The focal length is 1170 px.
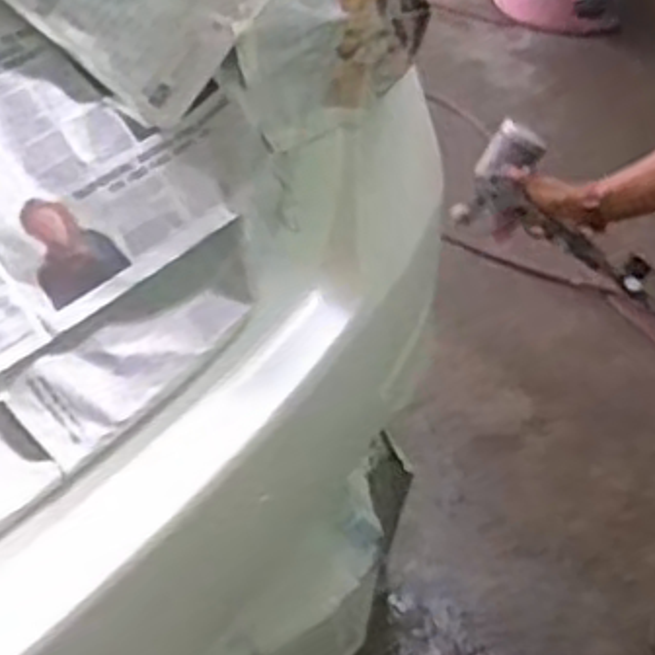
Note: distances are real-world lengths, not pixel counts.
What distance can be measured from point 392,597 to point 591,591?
14.20 inches

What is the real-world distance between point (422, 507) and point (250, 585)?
1.696 feet

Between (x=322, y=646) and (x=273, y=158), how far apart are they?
650 millimetres

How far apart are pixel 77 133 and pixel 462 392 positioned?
1016mm

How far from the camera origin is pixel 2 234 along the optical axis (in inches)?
40.99

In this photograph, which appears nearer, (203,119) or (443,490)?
(203,119)

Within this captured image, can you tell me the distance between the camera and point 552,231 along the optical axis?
1747 millimetres

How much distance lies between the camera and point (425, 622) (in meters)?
1.680

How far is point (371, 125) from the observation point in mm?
1256

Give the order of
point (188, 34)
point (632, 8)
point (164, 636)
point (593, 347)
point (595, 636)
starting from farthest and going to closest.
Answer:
point (593, 347) > point (595, 636) > point (632, 8) > point (164, 636) > point (188, 34)

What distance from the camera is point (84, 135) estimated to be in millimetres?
1102

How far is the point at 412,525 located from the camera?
6.221ft

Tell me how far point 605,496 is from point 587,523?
5.2cm

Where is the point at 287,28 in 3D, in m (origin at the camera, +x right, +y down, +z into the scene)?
(-0.040, -0.300, 1.150)

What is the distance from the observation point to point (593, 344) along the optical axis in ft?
7.255

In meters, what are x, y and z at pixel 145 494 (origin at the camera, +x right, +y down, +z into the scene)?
(-0.180, 0.164, 1.172)

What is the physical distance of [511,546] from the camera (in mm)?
1908

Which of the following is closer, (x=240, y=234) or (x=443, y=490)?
(x=240, y=234)

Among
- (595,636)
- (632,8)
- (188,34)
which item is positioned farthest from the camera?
(595,636)

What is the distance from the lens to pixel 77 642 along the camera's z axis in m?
1.389

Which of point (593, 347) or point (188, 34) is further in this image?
point (593, 347)

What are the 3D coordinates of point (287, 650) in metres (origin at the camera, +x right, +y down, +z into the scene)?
(-0.050, 0.396, 1.484)

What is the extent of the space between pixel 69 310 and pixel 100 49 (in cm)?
26.1
